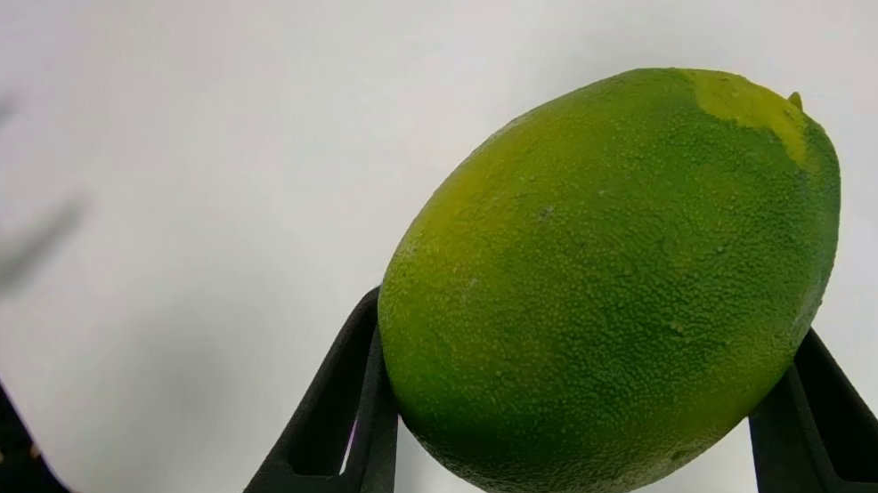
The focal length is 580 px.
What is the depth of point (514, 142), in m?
0.086
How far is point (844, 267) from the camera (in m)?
0.302
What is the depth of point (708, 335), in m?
0.076
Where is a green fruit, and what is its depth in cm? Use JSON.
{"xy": [612, 263], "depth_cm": 7.5}
